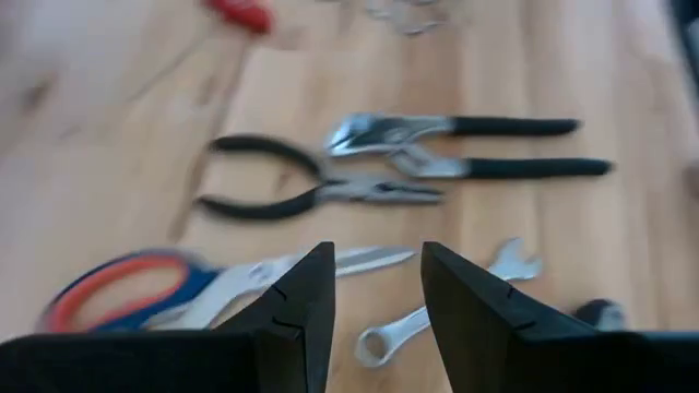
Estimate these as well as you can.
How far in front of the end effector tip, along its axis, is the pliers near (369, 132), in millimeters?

Around 147 millimeters forward.

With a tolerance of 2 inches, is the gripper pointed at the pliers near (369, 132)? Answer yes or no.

Yes.

